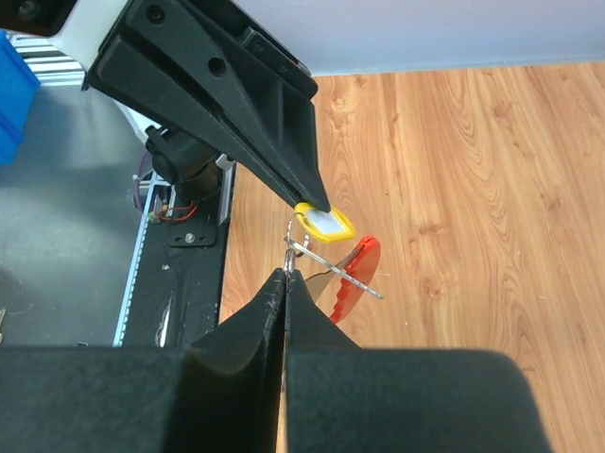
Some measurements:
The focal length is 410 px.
how far away is point (392, 60) from the camera in this shot
In cm, please.
Answer:
77.8 centimeters.
how far away is point (475, 126) from the camera in this shot
In cm, please.
Answer:
64.8 centimeters.
how far away is point (126, 175) from the camera in this shot
In cm, please.
Answer:
65.0 centimeters.
how far away is point (406, 63) from the camera in this shot
In cm, please.
Answer:
78.2 centimeters.
how far away is point (256, 103) from the camera in this shot
In cm, please.
Answer:
21.3 centimeters.
how far away is point (263, 59) from the camera in this shot
In cm, please.
Answer:
21.4 centimeters.
